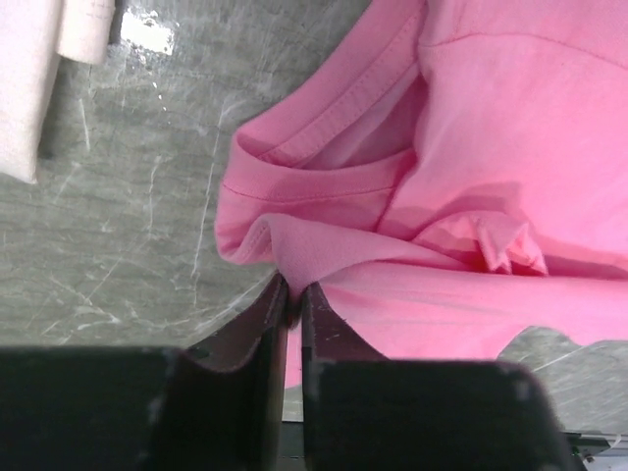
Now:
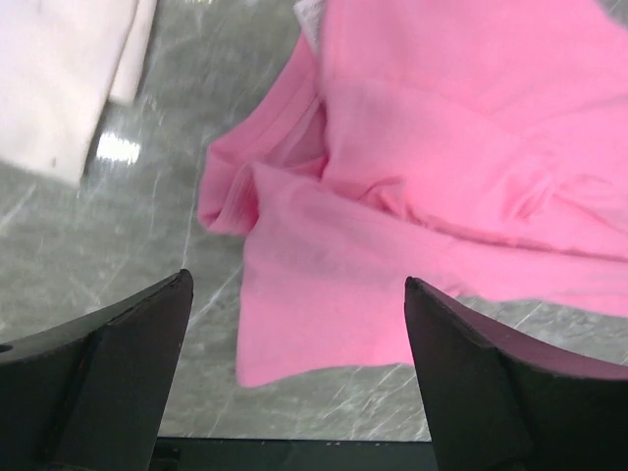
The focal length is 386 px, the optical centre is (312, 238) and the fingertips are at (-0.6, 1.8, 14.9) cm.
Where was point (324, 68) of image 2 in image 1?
[440, 15]
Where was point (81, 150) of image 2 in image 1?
[27, 140]
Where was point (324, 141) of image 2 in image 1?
[414, 133]
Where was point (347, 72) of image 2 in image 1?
[481, 24]
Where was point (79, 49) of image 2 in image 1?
out of view
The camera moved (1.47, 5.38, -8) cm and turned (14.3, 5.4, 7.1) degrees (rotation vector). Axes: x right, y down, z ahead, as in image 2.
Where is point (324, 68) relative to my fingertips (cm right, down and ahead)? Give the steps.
In image 1: (440, 15)
Lens distortion: small
Corrected for the turn = (440, 15) rotated by (-14.3, -5.4, -7.1) degrees = (371, 123)
Shift in y = 123 - 68 = 55 px
Pixels from centre = 123 - 238 = -115 px
Depth = (focal length * move down - pixels from centre * move ahead) / shift = (386 * 5.38 - (-115) * (-8)) / 55 = (2076.68 - 920) / 55 = 1156.68 / 55 = 21.0 cm
Right of the camera = (x - centre x) * depth / focal length = (324 - 312) * 21.0 / 386 = 0.7 cm
Down from the camera = (y - centre y) * depth / focal length = (68 - 238) * 21.0 / 386 = -9.2 cm
Offset = (right, down, depth) - fingertips = (0.7, -9.2, 21.0) - (-0.6, 1.8, 14.9) = (1.3, -11.0, 6.1) cm
Between the fingers? no
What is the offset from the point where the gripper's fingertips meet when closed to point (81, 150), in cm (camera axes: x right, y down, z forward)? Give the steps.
In image 1: (27, 140)
Lens distortion: small
Corrected for the turn = (27, 140) rotated by (-14.3, -5.4, -7.1) degrees = (-31, 274)
Shift in y = 274 - 150 = 124 px
Pixels from centre = 274 - 238 = 36 px
Depth = (focal length * move down - pixels from centre * move ahead) / shift = (386 * 5.38 - 36 * (-8)) / 124 = (2076.68 - (-288)) / 124 = 2364.68 / 124 = 19.1 cm
Right of the camera ≈ -11.6 cm
Down from the camera ≈ -4.4 cm
Offset = (right, down, depth) - fingertips = (-11.6, -4.4, 19.1) - (-0.6, 1.8, 14.9) = (-11.0, -6.2, 4.2) cm
Between the fingers? no
